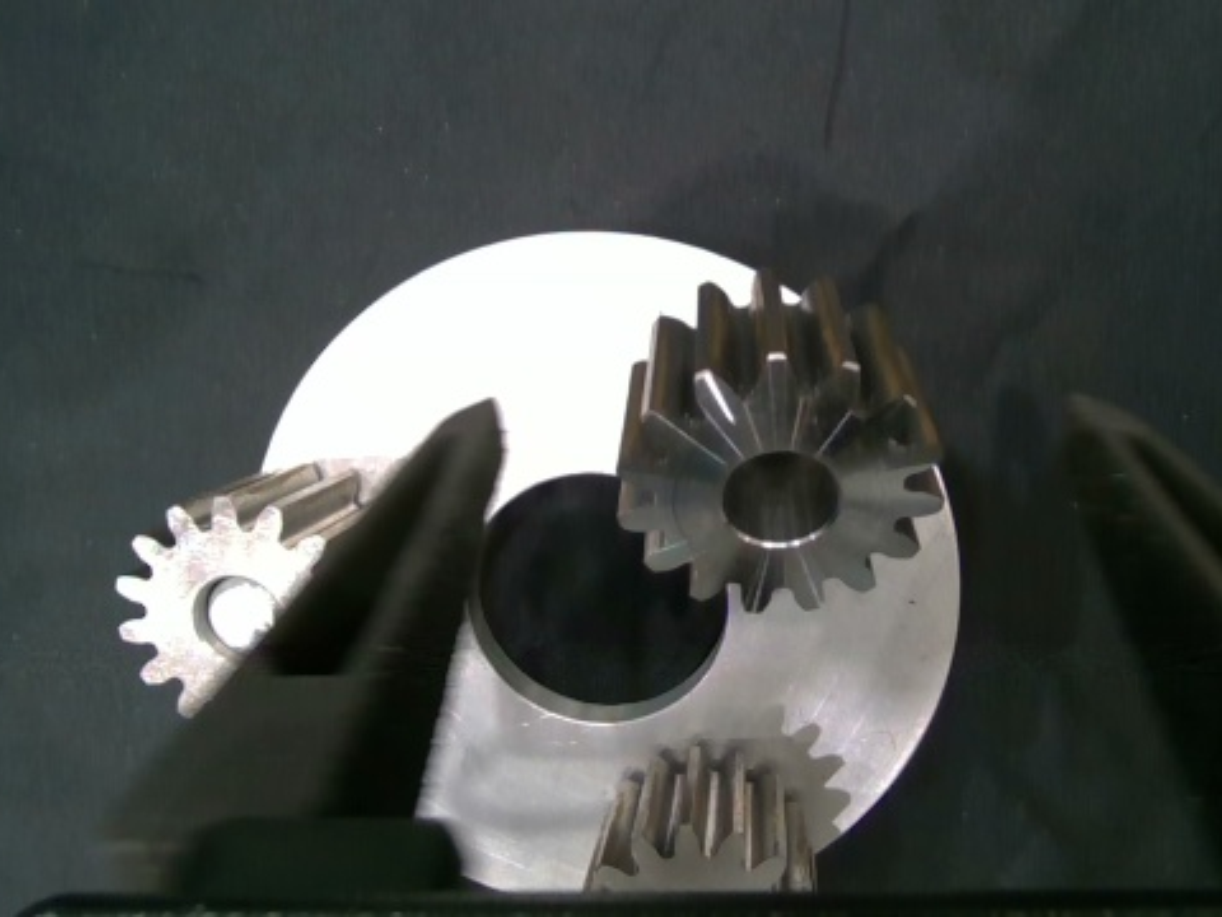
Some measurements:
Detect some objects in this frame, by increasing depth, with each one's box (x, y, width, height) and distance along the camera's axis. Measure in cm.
- metal gear: [619, 273, 326, 338], 10.9 cm
- metal gear: [117, 461, 267, 255], 13.2 cm
- metal gear: [586, 744, 229, 148], 14.7 cm
- round metal plate: [265, 232, 695, 660], 16.1 cm

